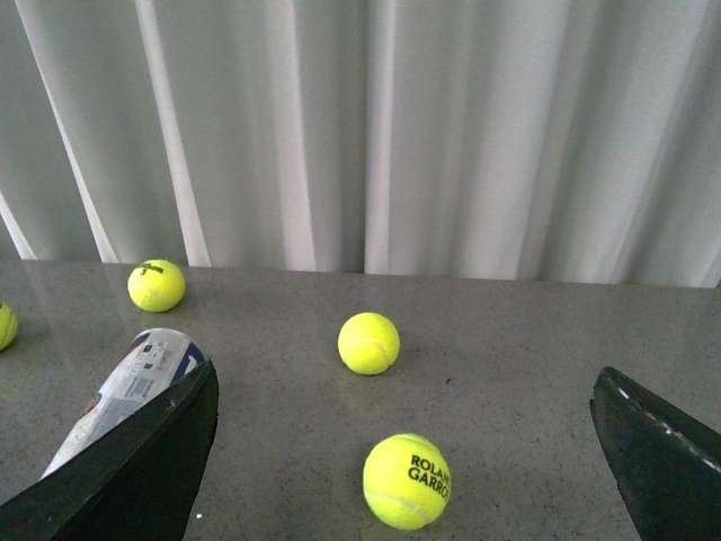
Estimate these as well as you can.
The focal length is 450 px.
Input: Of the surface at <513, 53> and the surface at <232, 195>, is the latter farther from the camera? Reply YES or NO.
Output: YES
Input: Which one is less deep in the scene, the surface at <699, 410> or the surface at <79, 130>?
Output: the surface at <699, 410>
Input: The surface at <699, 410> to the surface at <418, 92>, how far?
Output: About 47.6 cm.
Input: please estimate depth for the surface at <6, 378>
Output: 49.8 cm or so.
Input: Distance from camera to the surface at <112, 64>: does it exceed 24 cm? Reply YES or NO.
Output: YES
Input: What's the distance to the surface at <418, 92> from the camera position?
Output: Maybe 56.5 cm.
